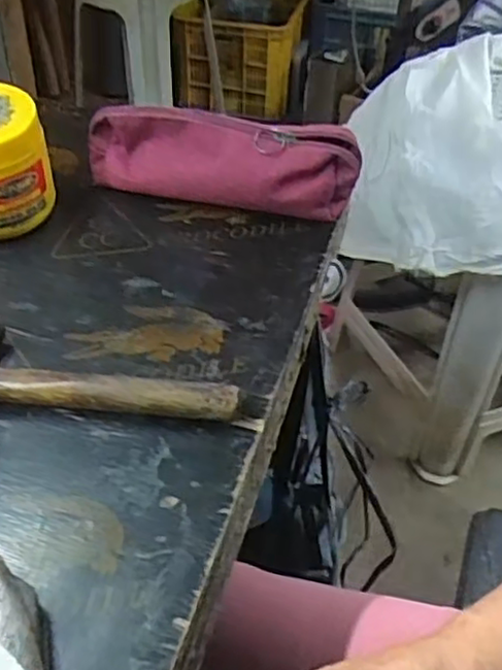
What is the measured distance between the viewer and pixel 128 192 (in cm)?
60.7

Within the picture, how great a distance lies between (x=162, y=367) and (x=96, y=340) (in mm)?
54

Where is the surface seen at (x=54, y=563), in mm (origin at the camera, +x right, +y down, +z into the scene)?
(-104, 120, 369)

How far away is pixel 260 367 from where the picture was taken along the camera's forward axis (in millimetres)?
472

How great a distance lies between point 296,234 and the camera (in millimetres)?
580

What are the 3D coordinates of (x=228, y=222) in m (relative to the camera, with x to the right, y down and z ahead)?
(-0.019, -0.094, 0.592)

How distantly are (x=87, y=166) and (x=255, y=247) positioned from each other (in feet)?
0.616

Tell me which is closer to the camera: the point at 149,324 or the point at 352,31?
the point at 149,324

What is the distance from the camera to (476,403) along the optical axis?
1.179m

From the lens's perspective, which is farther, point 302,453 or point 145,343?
point 302,453

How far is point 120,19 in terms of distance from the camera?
1.634m

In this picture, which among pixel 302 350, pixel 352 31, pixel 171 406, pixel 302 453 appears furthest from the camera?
pixel 352 31

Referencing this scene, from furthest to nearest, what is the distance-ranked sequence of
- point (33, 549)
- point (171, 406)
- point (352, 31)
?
point (352, 31) > point (171, 406) > point (33, 549)

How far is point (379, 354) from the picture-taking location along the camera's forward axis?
4.375 ft

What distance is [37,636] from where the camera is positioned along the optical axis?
1.073 feet

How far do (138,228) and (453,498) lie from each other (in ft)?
2.947

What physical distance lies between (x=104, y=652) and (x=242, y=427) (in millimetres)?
152

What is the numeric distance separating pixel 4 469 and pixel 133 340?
12.6 cm

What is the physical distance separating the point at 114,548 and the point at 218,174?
12.40 inches

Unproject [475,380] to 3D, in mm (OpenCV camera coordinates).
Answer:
(358, 73, 1155)

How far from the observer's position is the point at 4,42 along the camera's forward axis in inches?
57.09

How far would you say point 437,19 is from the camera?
4.472 ft

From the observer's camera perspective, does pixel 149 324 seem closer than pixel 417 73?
Yes
